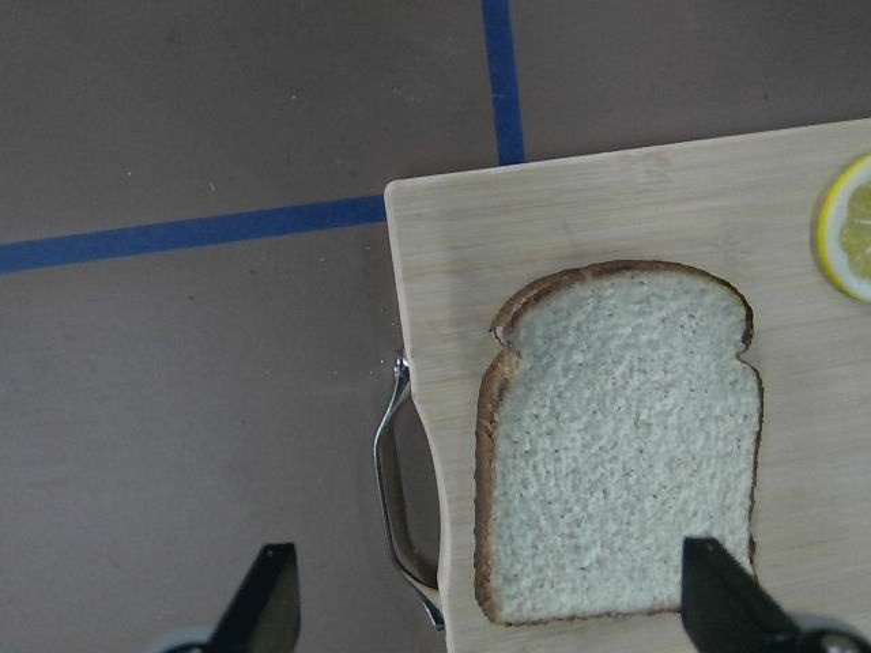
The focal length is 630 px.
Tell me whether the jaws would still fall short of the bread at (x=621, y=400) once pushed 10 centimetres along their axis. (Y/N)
N
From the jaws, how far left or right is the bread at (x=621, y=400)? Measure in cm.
5.4 centimetres to the right
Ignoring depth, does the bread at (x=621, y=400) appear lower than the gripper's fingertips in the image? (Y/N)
N
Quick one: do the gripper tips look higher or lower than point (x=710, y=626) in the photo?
higher
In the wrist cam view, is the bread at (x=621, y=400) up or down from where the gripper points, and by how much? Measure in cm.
2.3 centimetres up
